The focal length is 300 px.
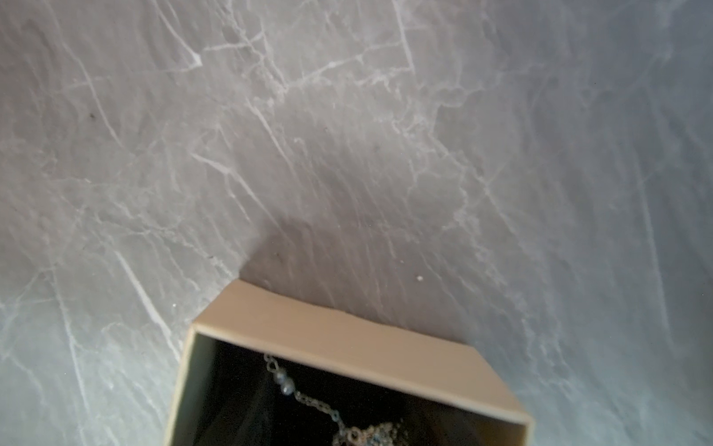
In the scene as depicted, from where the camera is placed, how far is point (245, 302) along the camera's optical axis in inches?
3.46

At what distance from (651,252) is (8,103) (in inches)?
8.72

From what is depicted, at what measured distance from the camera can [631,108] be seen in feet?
0.333

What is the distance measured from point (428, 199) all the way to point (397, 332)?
0.043m

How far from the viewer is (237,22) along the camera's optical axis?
9.0 cm

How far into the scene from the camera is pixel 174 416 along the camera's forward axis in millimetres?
72

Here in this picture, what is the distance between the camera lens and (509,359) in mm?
111

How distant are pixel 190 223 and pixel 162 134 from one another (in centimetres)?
2.9

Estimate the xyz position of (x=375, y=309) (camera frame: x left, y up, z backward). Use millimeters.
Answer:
(-6, -27, -106)

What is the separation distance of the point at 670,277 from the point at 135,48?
19.4cm

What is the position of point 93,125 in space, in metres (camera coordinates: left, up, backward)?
(0.088, 0.030, -0.092)

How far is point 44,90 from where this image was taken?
0.294 feet

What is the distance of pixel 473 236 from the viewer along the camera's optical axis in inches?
4.11

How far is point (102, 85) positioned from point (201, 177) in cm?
4.2

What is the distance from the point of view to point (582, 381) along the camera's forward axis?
0.114 m

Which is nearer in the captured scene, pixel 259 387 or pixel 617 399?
pixel 259 387

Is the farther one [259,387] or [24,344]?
[24,344]

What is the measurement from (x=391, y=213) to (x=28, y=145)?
0.405 feet

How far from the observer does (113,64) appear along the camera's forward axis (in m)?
0.090

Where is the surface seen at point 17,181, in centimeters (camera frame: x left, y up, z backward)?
(11.5, 1.3, -9.3)
